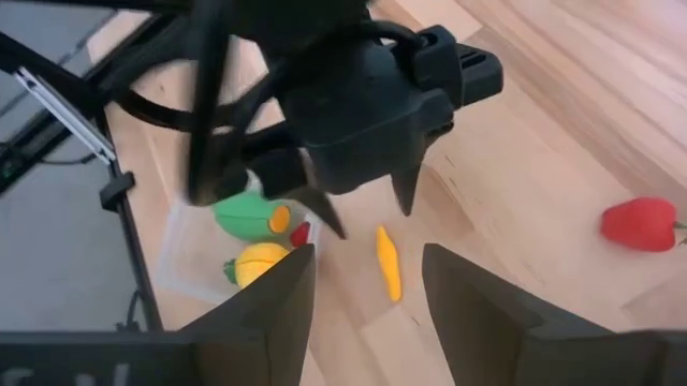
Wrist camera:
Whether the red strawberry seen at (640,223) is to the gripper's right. Yes.
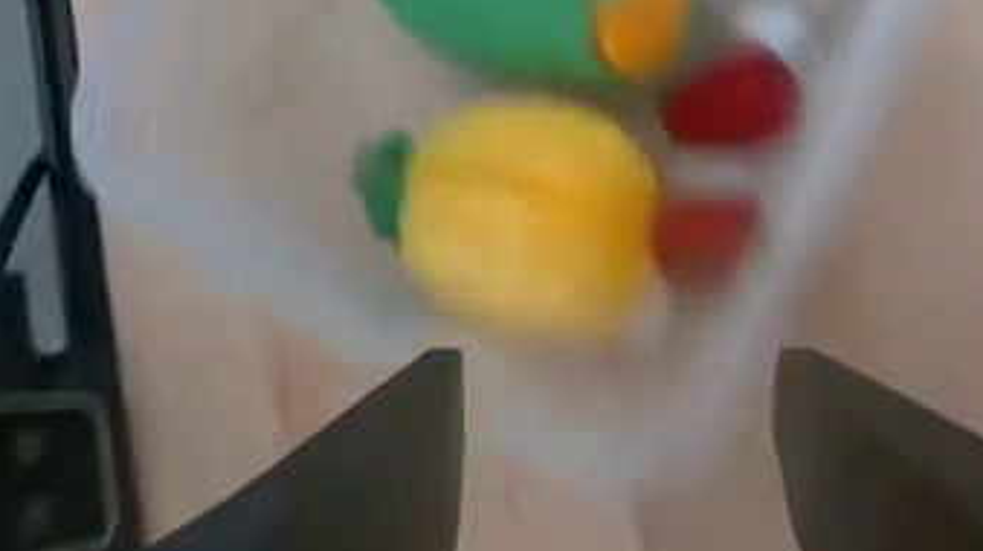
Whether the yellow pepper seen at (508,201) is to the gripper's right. No.
